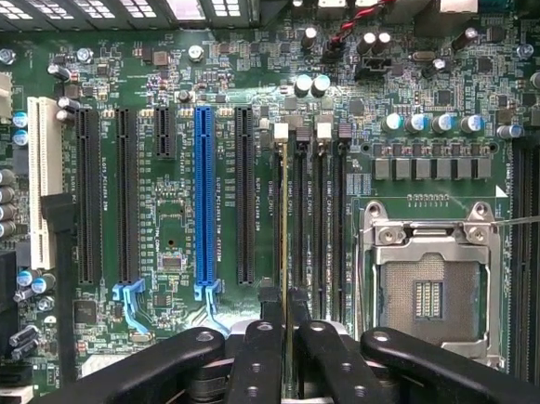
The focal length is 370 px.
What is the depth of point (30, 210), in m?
0.20
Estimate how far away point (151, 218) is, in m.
0.20
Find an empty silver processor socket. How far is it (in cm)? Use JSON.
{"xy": [428, 293], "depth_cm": 19.2}
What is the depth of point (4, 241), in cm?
19.6
